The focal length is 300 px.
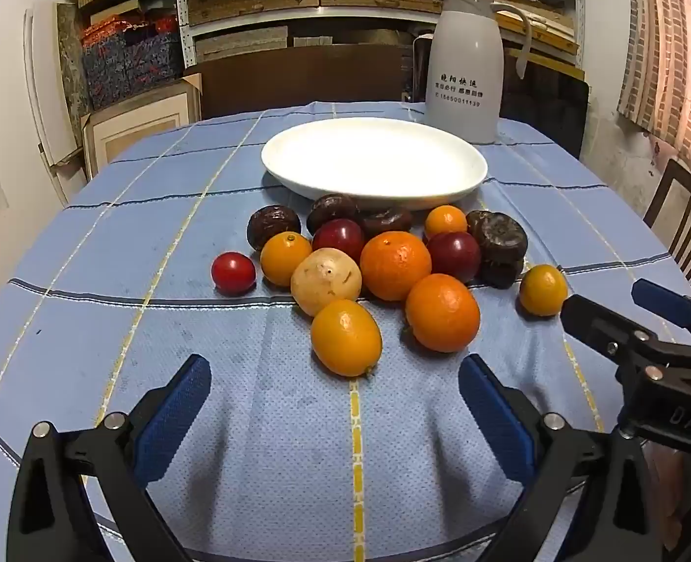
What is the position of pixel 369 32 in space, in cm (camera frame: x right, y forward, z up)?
(11.4, 95.1, 104.5)

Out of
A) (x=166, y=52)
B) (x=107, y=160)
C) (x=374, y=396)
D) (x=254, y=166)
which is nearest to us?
(x=374, y=396)

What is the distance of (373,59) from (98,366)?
4.231ft

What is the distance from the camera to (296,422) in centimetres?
14.3

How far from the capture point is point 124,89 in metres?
0.912

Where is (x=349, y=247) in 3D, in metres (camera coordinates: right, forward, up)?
(0.003, 0.200, 0.023)

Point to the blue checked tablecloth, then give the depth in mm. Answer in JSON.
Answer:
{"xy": [92, 294], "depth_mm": 203}

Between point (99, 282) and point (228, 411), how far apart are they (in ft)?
0.635

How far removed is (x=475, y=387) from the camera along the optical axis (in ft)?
0.319

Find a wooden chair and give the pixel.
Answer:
(685, 225)

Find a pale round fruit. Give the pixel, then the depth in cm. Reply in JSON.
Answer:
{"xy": [325, 281], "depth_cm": 17.1}

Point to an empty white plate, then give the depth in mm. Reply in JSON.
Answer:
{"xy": [374, 161], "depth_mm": 361}

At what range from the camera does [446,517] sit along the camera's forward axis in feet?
0.340

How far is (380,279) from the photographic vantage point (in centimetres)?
18.4

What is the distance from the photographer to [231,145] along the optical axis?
439 millimetres

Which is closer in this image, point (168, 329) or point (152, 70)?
point (168, 329)

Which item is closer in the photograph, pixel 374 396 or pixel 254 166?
pixel 374 396

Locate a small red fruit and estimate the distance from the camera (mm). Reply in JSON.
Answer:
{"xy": [234, 272], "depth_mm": 192}

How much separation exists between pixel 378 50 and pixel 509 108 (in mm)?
1123

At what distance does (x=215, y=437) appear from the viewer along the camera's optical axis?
13.3 centimetres

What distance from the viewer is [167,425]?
0.071m

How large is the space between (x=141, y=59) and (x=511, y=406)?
161.6 cm

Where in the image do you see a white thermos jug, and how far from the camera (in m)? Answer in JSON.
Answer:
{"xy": [465, 73], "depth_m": 0.370}
